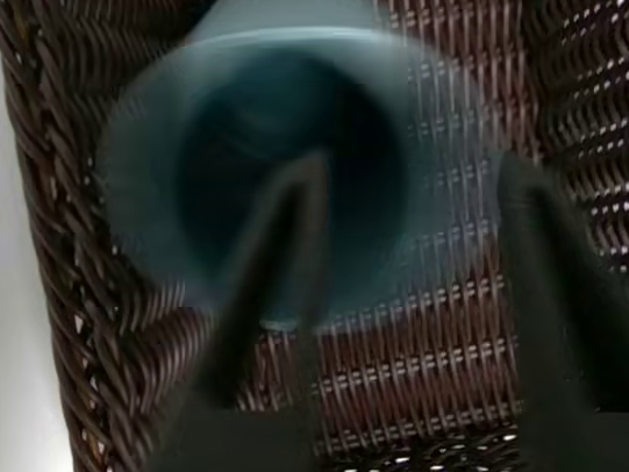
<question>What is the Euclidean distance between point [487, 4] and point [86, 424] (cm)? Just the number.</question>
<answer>21.5</answer>
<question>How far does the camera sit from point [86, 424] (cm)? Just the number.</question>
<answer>19.8</answer>
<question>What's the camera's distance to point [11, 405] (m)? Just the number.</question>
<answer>0.294</answer>
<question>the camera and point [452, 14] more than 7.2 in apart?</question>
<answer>Yep.</answer>
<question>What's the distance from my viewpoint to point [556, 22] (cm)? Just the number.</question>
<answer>28.4</answer>
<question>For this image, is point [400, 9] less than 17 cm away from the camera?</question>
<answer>Nope.</answer>
